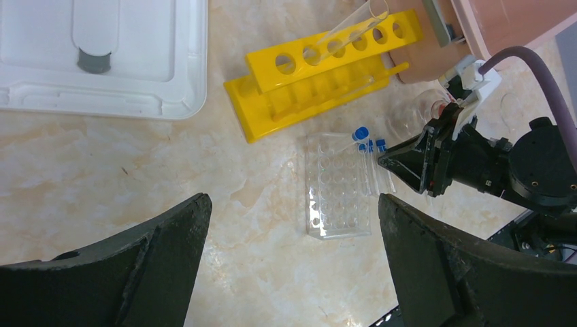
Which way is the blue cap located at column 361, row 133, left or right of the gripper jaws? Right.
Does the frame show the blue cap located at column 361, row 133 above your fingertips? Yes.
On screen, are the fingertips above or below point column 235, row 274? Above.
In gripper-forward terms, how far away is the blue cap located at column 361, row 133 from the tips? About 5.9 inches.
